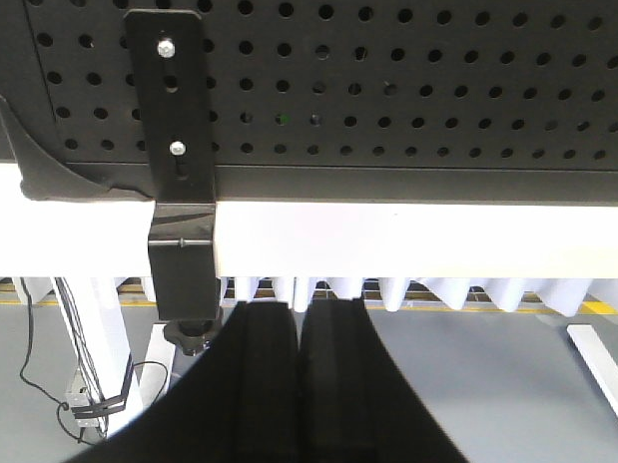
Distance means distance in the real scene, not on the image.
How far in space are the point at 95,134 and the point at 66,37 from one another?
4.5 cm

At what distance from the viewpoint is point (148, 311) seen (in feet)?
4.19

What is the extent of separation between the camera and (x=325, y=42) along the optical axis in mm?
211

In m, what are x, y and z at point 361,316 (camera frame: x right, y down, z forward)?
(0.011, 0.018, 0.103)

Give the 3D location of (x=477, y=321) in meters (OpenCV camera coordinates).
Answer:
(0.450, 0.241, 1.344)

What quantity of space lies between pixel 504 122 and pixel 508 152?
0.065 feet

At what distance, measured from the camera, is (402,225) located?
0.26 meters

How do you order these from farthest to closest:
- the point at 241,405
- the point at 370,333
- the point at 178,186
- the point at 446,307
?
the point at 446,307 → the point at 178,186 → the point at 370,333 → the point at 241,405

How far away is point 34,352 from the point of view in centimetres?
115.7

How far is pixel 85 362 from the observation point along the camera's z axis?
709 mm

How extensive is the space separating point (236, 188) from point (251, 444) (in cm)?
19.6

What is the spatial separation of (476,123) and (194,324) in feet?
0.60

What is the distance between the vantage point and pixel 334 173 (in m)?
0.25

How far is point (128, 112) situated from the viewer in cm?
22.3

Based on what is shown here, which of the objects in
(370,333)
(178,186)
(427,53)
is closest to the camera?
(370,333)

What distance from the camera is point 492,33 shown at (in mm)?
211

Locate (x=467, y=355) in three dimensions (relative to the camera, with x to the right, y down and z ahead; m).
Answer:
(0.396, 0.309, 1.260)

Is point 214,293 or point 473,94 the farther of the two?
point 214,293

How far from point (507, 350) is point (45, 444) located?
107.3 cm

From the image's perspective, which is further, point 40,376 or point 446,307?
point 446,307

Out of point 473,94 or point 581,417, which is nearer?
point 473,94

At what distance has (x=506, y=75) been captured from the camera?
0.735ft
